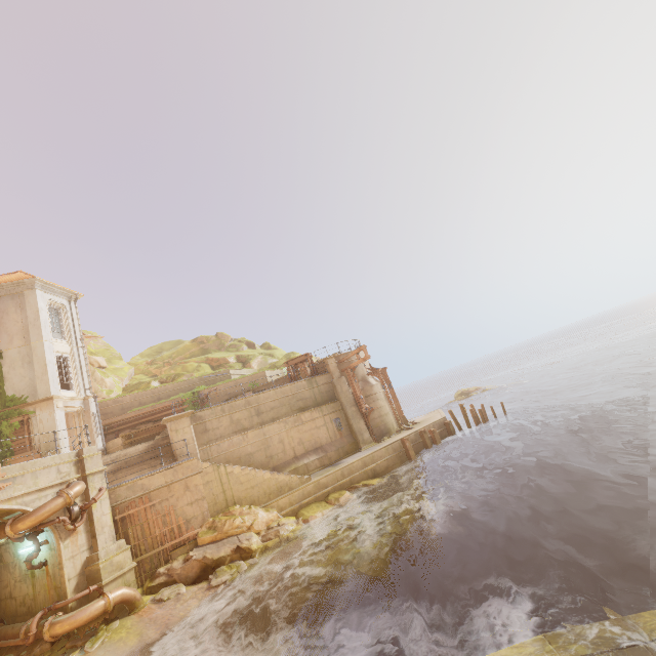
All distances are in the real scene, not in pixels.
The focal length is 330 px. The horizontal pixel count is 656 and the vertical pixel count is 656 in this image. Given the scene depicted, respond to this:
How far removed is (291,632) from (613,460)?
1347cm

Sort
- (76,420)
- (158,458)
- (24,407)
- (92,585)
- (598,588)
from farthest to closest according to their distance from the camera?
(76,420) → (24,407) → (158,458) → (92,585) → (598,588)

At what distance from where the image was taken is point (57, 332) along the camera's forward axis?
23.7 meters

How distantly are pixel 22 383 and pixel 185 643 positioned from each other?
19.2m

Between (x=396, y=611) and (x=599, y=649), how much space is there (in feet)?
17.3

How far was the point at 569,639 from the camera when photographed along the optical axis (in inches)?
208

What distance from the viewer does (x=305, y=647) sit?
8516mm

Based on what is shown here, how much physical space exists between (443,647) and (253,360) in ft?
108

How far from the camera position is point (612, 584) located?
24.0 ft

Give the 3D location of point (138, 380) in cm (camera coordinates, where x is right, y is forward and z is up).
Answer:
(-2038, 3534, -569)

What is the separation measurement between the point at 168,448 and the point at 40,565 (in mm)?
7138

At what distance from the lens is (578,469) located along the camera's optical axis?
44.2ft

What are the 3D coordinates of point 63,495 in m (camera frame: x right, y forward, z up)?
(-9.55, 11.83, -6.04)

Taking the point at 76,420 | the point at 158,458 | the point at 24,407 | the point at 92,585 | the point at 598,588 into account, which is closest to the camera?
the point at 598,588

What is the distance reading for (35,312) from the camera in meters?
22.0

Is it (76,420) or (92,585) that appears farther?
(76,420)

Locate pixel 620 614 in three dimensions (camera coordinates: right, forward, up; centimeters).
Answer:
(583, 654, -571)

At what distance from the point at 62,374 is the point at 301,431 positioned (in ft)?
60.8

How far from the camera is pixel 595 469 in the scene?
12953 millimetres

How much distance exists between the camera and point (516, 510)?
12055 millimetres

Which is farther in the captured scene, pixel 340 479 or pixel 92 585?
pixel 340 479

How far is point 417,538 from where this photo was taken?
1188cm

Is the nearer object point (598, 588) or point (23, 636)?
point (598, 588)
